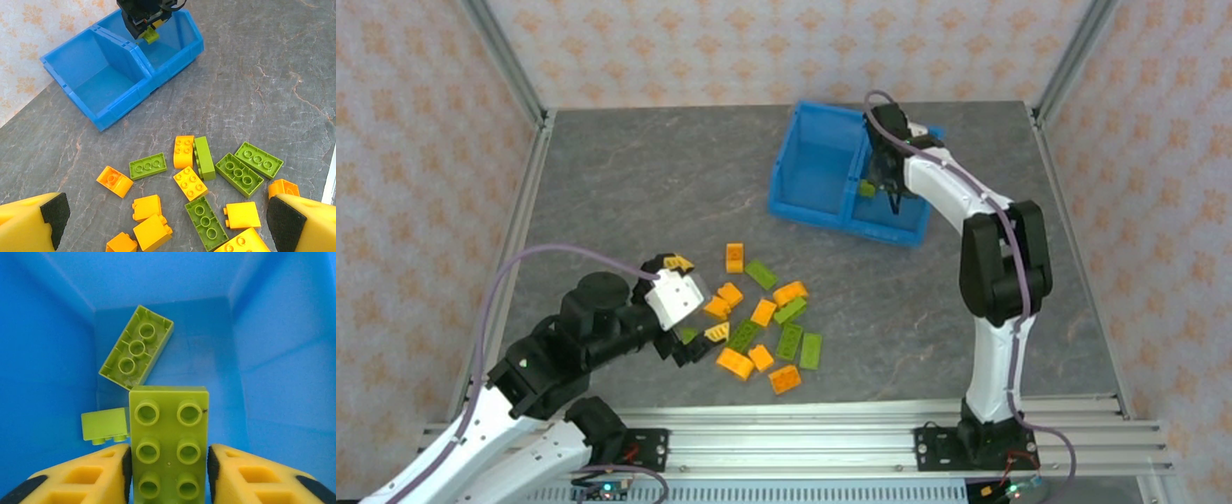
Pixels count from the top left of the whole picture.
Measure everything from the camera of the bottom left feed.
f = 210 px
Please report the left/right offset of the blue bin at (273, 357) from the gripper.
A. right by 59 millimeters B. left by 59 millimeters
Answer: A. right by 59 millimeters
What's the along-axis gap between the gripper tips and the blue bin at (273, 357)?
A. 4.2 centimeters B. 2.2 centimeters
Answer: A. 4.2 centimeters
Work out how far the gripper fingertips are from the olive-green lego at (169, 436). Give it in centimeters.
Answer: 1.5 centimeters
